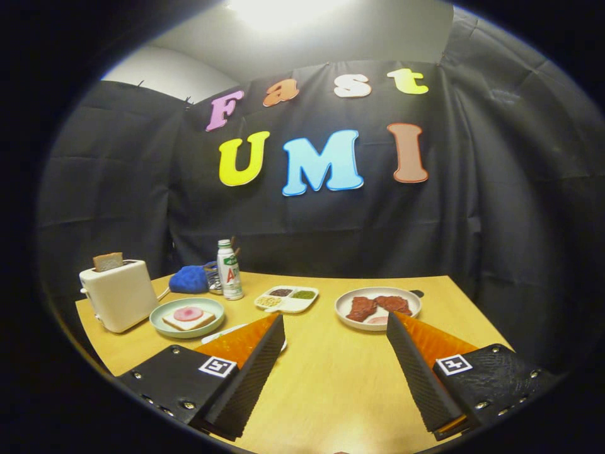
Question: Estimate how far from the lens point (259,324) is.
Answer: 12.6 cm.

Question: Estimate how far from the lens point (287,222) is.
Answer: 77.6 cm.

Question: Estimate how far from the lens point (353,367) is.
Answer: 22.0 cm.

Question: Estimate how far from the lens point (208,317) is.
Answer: 36.9 cm.

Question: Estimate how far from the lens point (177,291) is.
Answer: 57.9 cm.

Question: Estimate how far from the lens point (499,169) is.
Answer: 41.4 cm.

